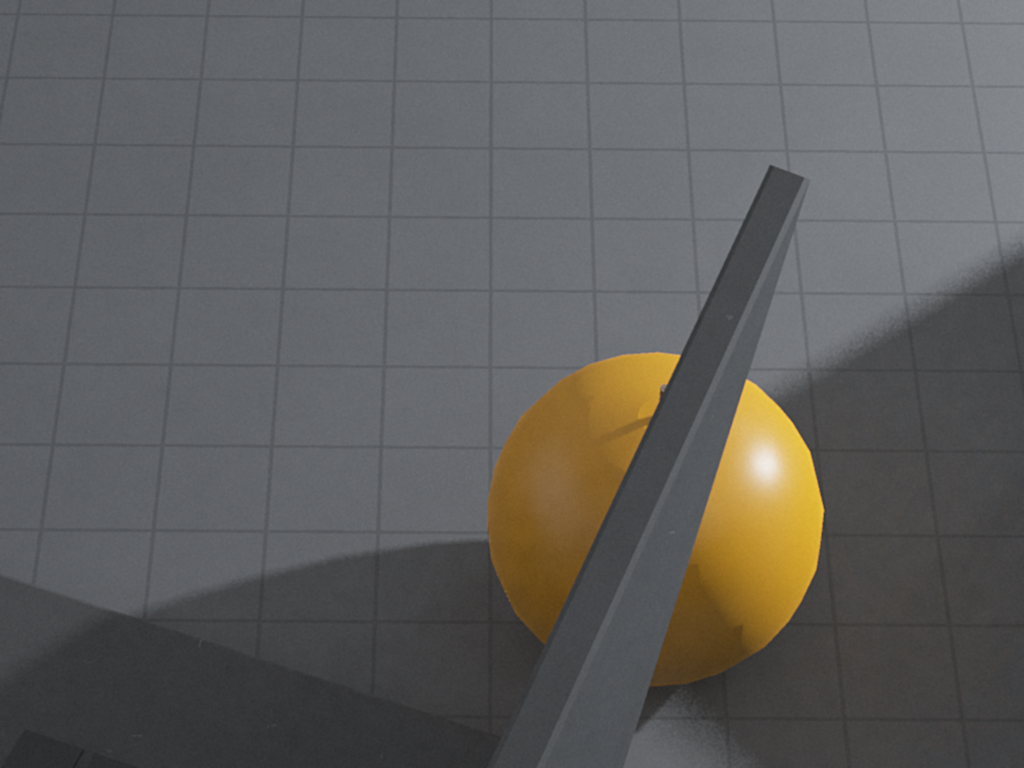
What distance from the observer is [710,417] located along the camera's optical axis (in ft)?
1.65

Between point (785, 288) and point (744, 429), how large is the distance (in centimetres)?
14.2

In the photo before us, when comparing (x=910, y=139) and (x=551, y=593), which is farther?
(x=910, y=139)

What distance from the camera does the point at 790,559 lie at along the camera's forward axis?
0.68 meters

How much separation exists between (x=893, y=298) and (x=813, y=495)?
13.7cm

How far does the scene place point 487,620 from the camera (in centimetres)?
72.8

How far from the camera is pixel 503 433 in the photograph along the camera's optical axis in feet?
2.53

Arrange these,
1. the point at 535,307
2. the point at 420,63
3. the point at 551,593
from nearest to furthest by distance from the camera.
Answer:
the point at 551,593
the point at 535,307
the point at 420,63

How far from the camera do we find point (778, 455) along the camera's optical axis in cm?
67.8

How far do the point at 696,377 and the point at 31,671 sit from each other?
0.894 feet

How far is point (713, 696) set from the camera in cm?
71.3

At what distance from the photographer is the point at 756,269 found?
504mm

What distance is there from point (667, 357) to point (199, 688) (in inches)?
5.60

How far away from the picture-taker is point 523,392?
30.78 inches

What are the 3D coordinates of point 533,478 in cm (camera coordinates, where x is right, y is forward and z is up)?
(0.5, 67.7, -2.3)

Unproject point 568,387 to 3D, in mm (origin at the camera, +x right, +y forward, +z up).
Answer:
(14, 690, -1)

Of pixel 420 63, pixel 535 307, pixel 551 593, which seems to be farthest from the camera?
pixel 420 63

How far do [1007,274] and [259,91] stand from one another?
9.21 inches

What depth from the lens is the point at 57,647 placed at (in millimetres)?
706

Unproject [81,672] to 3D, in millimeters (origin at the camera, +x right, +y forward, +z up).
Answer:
(-107, 701, -72)

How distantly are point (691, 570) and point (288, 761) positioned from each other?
110mm
